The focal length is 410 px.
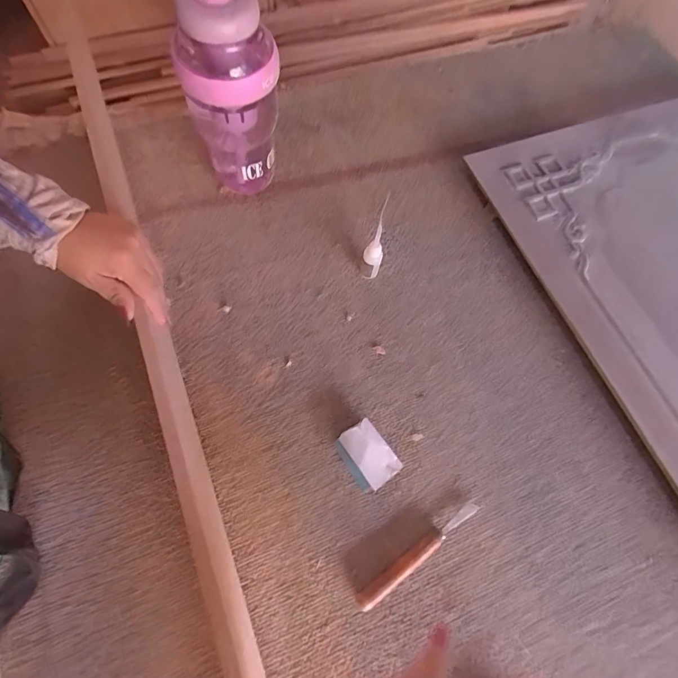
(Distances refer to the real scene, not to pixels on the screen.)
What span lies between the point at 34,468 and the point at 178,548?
167 mm

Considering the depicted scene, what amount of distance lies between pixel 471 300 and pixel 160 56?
127.7 cm

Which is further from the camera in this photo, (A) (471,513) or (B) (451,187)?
(B) (451,187)

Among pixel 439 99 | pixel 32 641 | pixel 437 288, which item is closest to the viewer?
pixel 32 641

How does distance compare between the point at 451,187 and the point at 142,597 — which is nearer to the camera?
the point at 142,597

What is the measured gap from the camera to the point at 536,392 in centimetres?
49.4

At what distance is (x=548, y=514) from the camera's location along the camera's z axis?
0.442 meters

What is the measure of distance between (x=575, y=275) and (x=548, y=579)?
0.360 m

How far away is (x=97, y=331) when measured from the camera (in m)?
0.477

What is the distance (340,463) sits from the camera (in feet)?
1.468

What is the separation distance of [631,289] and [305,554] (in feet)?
1.732

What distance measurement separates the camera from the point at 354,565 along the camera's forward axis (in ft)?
1.349

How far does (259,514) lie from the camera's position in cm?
42.2

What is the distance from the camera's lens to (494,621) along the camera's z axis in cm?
40.2

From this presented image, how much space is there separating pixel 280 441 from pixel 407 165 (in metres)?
0.414

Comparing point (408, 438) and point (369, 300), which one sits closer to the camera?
point (408, 438)

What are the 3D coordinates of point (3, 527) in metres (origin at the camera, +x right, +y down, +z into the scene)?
(-0.270, 0.152, 0.326)

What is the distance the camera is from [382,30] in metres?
1.324

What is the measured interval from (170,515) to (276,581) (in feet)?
0.413

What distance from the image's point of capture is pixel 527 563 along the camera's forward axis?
42.3cm

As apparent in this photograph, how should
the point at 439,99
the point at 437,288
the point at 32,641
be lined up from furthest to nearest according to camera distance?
the point at 439,99
the point at 437,288
the point at 32,641

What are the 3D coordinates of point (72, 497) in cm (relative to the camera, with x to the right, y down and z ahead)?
(-26.8, 16.0, 40.8)

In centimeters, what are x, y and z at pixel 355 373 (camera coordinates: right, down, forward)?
(1.9, 4.1, 48.6)
